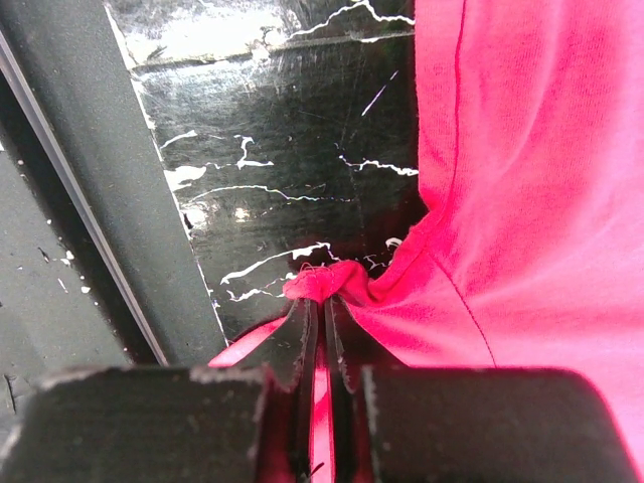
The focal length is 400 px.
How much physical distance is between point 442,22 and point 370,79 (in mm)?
22

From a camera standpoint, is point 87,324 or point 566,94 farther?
point 87,324

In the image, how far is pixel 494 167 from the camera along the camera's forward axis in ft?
0.39

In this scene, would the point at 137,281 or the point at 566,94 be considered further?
the point at 137,281

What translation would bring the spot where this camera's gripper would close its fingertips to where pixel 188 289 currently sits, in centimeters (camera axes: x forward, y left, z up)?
(0.6, 5.2, 0.2)

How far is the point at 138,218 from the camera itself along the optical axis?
13.5 cm

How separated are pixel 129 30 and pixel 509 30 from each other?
3.86 inches

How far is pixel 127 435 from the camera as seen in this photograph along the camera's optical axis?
3.1 centimetres

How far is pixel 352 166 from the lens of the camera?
123 mm

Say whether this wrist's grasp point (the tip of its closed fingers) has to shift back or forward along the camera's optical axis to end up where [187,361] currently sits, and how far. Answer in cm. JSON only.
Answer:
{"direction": "forward", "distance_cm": 2.9}

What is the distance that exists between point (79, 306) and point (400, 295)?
0.12 metres

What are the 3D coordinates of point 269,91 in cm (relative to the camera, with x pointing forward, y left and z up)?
(11.0, 1.6, 4.3)

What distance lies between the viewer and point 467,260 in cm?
13.4

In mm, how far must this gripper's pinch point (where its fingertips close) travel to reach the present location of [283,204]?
40

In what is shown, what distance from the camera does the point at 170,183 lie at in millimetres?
125

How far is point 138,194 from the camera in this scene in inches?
5.13

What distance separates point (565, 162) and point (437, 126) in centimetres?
4.0

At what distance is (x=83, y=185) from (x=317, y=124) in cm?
8.0

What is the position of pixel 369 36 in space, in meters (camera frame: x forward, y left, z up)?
(0.103, -0.012, 0.055)

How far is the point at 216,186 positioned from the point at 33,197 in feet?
0.20

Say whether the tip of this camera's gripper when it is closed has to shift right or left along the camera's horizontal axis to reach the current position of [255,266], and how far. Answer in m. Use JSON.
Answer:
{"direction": "left", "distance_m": 0.024}

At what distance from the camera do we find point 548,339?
0.15 m

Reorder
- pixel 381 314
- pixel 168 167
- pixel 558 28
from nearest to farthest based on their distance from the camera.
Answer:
1. pixel 558 28
2. pixel 168 167
3. pixel 381 314

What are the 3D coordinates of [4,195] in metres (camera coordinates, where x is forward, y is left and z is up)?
(0.125, 0.103, 0.016)

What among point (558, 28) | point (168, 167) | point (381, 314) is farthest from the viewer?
point (381, 314)

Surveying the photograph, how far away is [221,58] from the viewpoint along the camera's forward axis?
0.346ft

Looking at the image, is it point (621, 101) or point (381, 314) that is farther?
point (381, 314)
